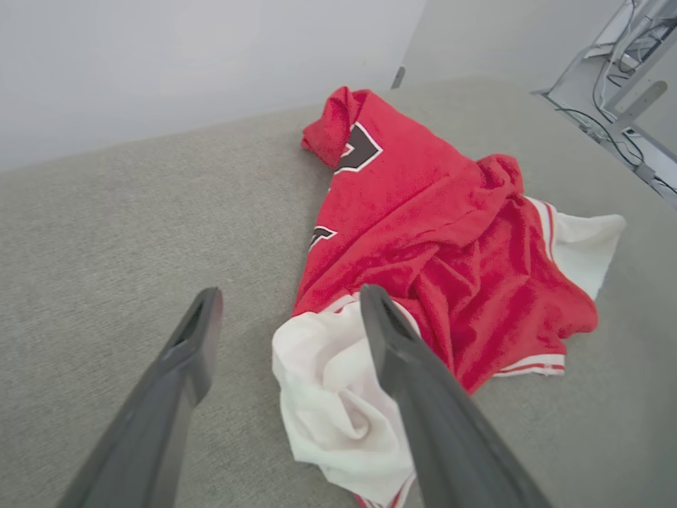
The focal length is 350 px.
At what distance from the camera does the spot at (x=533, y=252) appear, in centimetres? 32.3 centimetres
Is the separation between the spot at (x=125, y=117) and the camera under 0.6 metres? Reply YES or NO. YES
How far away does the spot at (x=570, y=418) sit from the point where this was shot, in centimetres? 28.9 centimetres
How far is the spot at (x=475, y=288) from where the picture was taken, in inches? 10.8 inches
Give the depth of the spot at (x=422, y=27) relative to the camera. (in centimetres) 73.4 centimetres
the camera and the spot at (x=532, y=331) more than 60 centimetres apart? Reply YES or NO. NO
